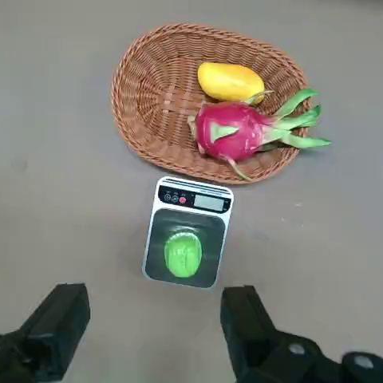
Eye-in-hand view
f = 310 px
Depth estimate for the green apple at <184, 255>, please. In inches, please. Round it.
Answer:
20 inches
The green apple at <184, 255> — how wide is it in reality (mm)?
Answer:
63 millimetres
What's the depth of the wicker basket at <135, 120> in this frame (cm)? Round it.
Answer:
57 centimetres
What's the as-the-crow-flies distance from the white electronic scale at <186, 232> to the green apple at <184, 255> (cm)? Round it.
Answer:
8 centimetres
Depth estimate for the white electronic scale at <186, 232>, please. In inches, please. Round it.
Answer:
23 inches
